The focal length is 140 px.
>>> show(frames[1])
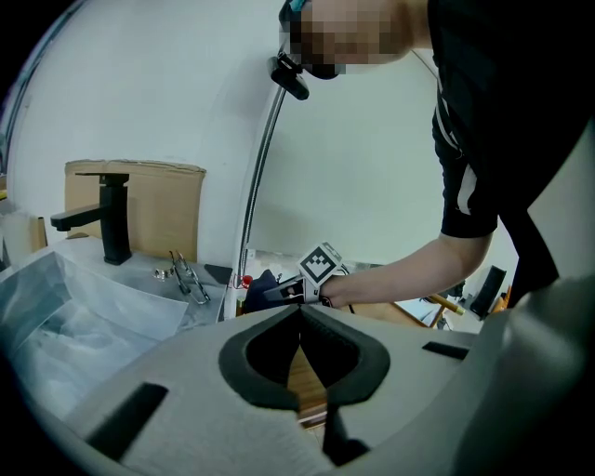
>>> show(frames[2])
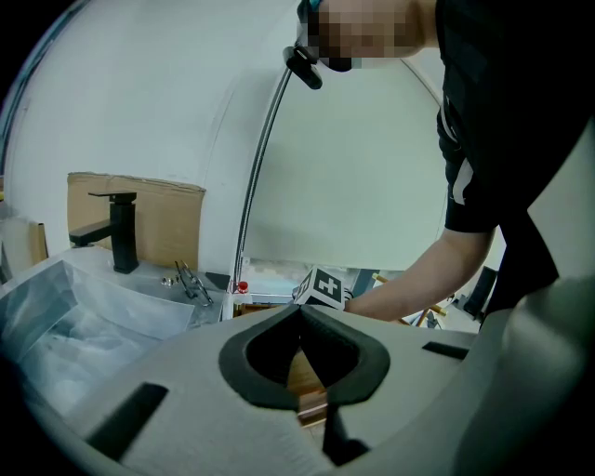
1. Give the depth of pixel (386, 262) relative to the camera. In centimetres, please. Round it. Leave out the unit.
91
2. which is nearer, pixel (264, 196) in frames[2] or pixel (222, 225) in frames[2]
pixel (222, 225) in frames[2]
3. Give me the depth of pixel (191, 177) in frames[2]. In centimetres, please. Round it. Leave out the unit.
28
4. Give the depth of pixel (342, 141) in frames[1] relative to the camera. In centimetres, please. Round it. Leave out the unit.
53
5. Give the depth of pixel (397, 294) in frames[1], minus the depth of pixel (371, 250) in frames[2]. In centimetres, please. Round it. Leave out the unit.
-58
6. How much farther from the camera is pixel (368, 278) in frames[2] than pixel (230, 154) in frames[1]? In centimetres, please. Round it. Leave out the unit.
70
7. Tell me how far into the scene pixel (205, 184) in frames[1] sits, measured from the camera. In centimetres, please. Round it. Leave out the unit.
26
